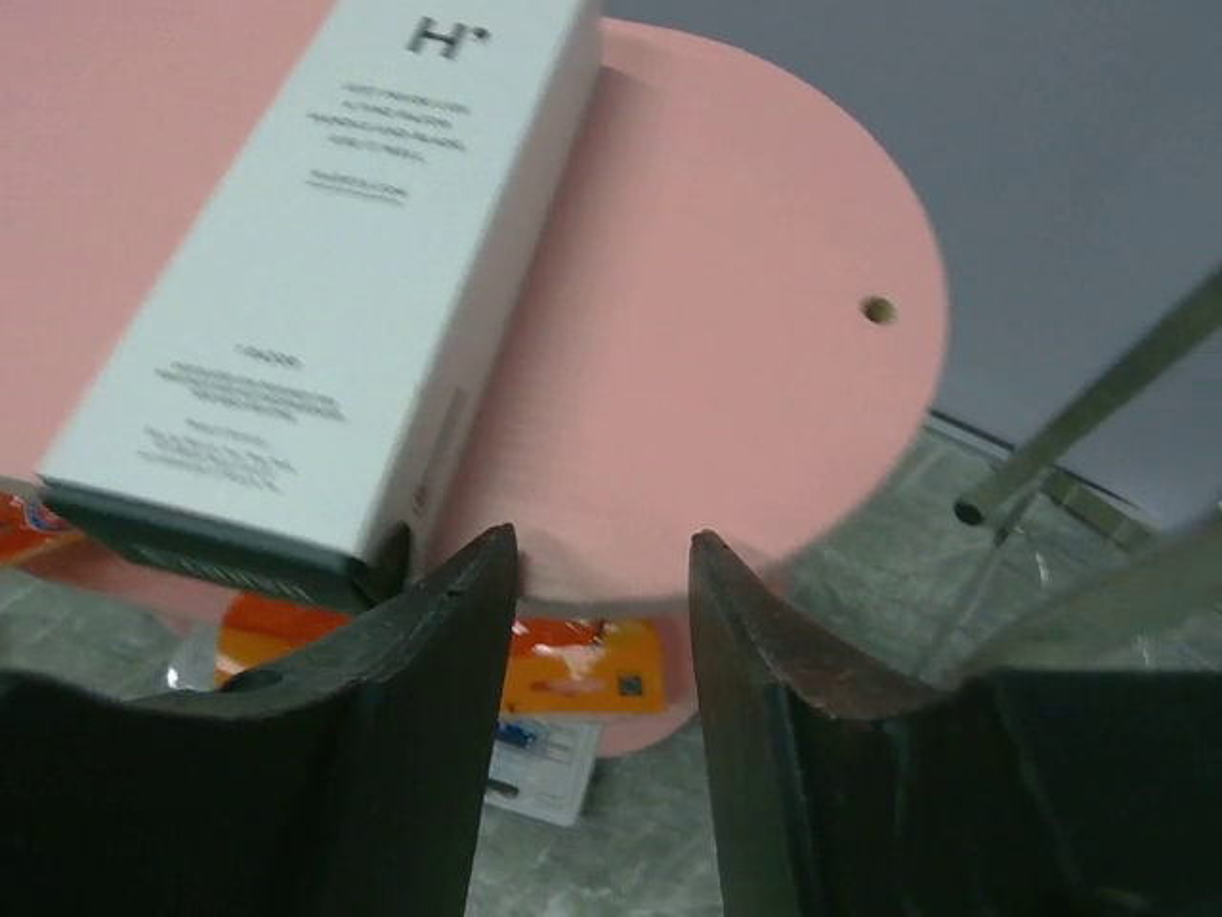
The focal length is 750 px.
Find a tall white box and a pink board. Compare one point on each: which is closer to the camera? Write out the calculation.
Tall white box: at (264, 440), depth ≈ 12.1 cm
Pink board: at (697, 377), depth ≈ 17.2 cm
Compare the depths: 12.1 < 17.2
Closer: tall white box
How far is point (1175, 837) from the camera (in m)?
0.03
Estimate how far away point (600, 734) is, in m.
0.45
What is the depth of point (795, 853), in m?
0.06
